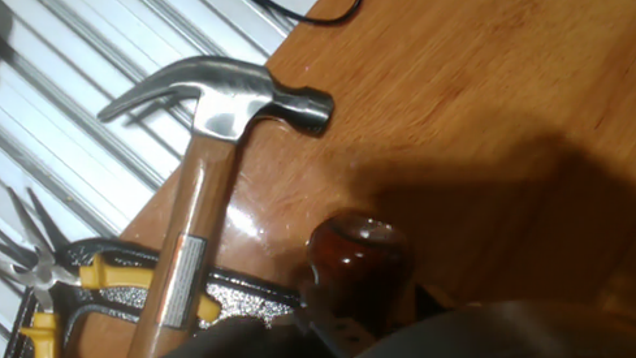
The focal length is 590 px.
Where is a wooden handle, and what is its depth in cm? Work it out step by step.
Pixel: (197, 220)
Endpoints: (160, 255), (206, 268)
Span in pixels = √((206 - 160)² + (268 - 255)²) = 48 px
Actual span ≈ 2.8 cm
Distance = focal length × actual span / span in pixels = 590 × 2.8 / 48 = 34.4 cm
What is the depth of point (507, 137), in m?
0.385
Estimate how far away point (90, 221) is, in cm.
39.3
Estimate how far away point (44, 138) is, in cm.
39.6
